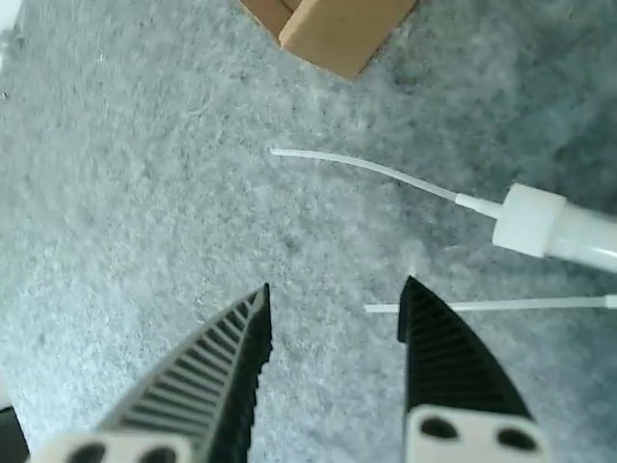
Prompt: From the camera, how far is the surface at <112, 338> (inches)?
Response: 12.4 in, roughly.

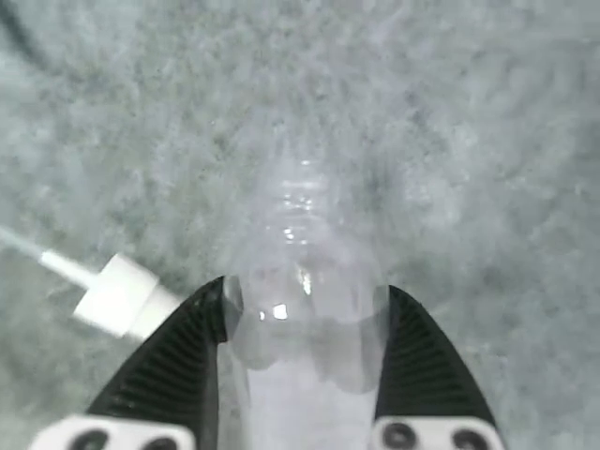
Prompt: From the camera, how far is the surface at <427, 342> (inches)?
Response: 4.1 in, roughly.

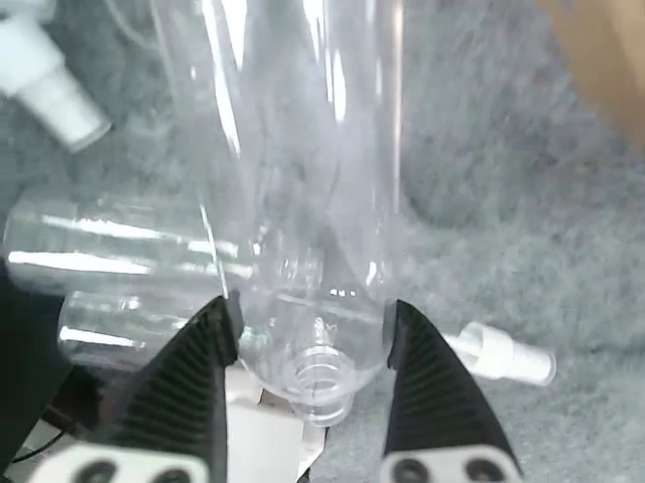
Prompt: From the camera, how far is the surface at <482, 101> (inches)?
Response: 6.2 in, roughly.

